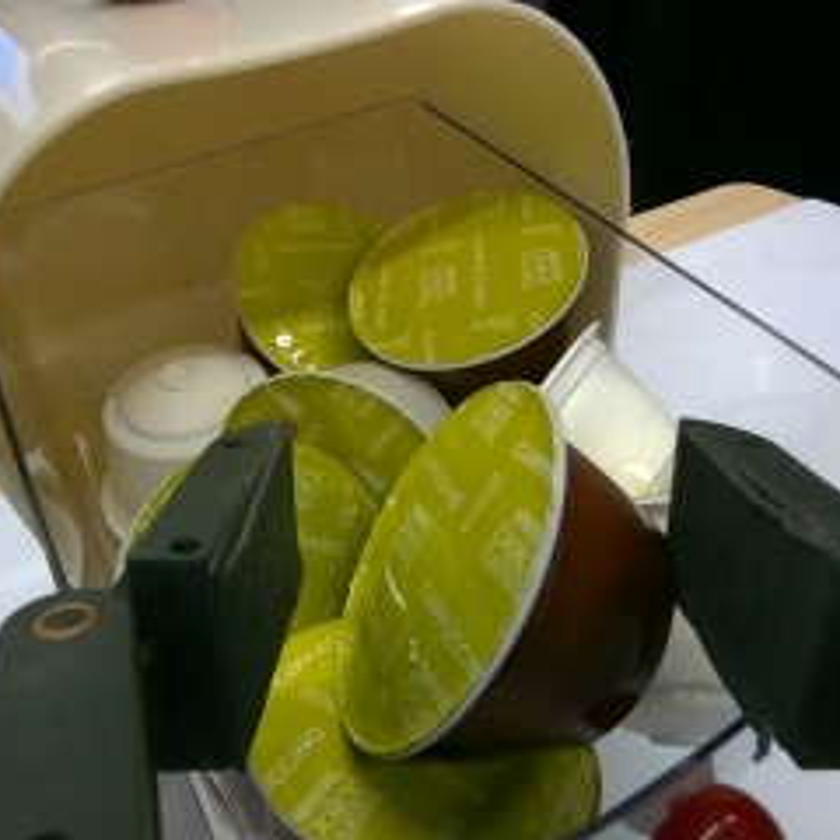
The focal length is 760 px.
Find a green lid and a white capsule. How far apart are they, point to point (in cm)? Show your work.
Green lid: at (453, 568), depth ≈ 8.5 cm
White capsule: at (173, 411), depth ≈ 16.2 cm
Gap across the image ≈ 6.0 cm
Depth gap = 16.2 - 8.5 = 7.7 cm
Total distance = √(gap across the image² + depth gap²) = √(6.0² + 7.7²) = 9.8 cm
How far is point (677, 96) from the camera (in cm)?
137.2
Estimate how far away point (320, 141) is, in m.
0.204
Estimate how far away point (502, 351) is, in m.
0.148
